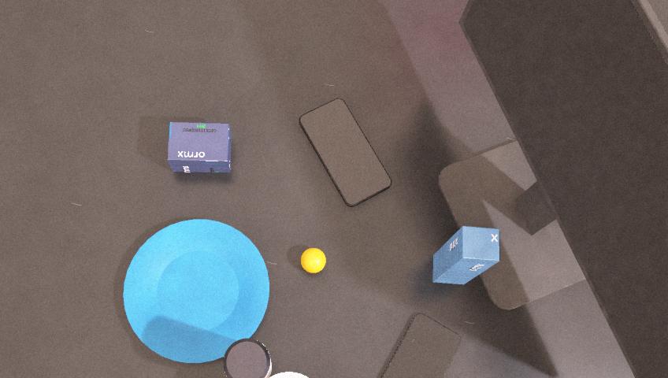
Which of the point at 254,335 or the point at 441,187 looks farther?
the point at 441,187

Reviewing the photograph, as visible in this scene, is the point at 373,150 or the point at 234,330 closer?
the point at 234,330

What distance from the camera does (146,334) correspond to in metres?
0.909

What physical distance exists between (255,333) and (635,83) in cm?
55.7

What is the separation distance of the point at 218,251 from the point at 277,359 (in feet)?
0.539

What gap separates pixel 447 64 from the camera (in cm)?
107.1

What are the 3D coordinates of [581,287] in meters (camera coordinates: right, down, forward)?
(0.345, 0.138, 0.984)

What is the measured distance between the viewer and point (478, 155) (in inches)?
40.16

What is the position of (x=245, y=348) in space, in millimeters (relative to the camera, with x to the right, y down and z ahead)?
(-100, 180, 797)

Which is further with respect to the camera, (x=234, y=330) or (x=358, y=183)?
(x=358, y=183)

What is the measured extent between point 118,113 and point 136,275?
0.240 meters

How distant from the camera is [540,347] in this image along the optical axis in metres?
0.955

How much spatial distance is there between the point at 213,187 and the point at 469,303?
0.389 meters

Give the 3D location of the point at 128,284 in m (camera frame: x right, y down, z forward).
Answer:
(-0.270, 0.125, 0.924)

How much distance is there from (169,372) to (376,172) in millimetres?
388

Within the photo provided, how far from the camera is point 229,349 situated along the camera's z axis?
2.614 feet

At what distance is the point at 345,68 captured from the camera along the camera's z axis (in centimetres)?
105.7

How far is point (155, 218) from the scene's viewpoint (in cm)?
96.9

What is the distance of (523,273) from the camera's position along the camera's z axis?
3.194ft

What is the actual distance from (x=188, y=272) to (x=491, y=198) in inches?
17.10

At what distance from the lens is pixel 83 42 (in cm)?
103.8
